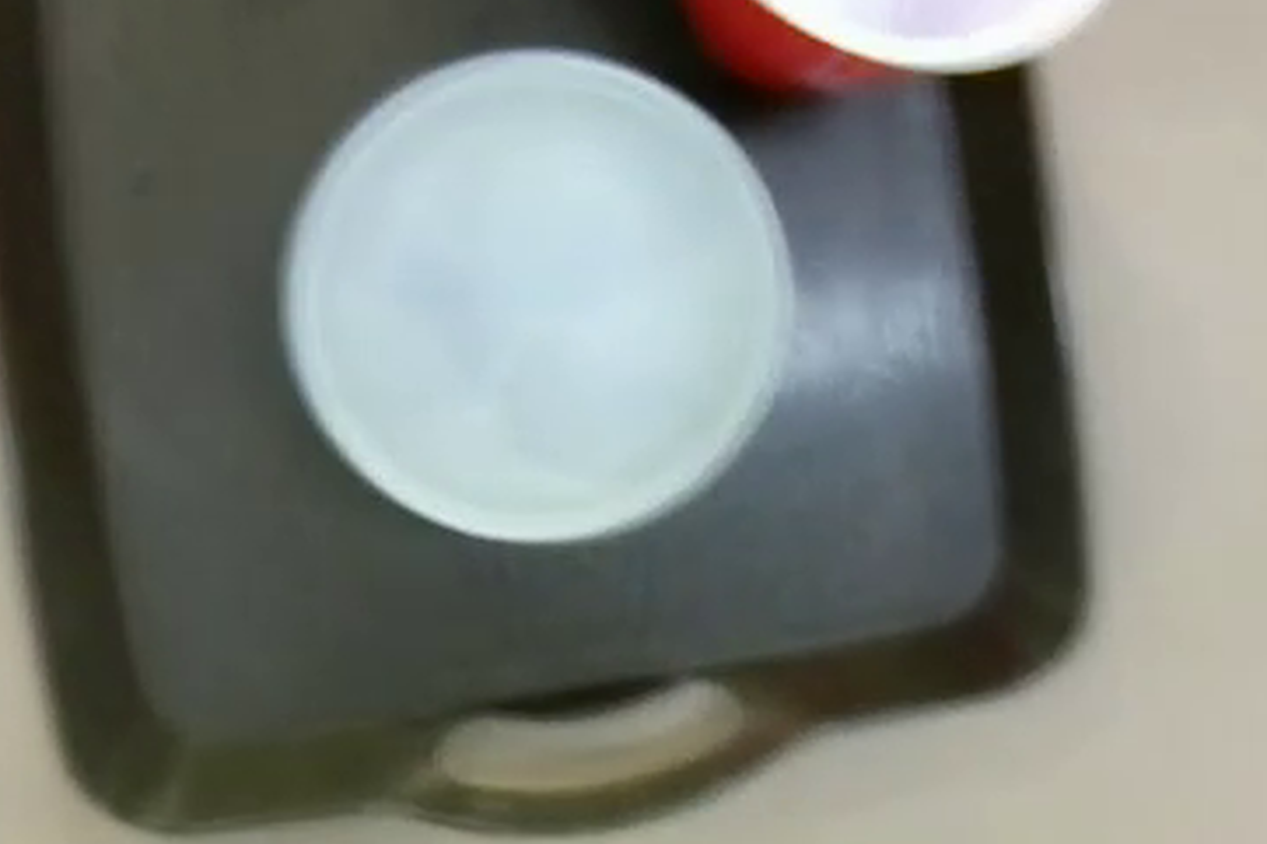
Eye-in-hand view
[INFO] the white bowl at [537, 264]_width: 12 cm
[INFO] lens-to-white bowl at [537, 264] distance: 33 cm
